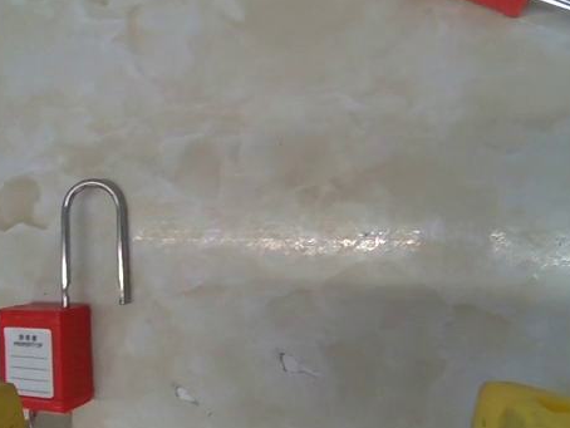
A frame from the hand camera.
The camera is separated from pixel (x=49, y=344) by 206 mm.
Comparing how far pixel (x=540, y=363) and pixel (x=77, y=117) are from the camera, the nearer is pixel (x=540, y=363).
The actual distance between pixel (x=49, y=344) and pixel (x=399, y=9) is close to 197 mm.
When pixel (x=399, y=9) and pixel (x=147, y=271) are compared by distance to the camera, the closer is pixel (x=399, y=9).
Of the two, pixel (x=139, y=193) and pixel (x=550, y=267), the farther is pixel (x=139, y=193).
Measured point to point, pixel (x=147, y=271) and pixel (x=550, y=267) are 156 mm apart.
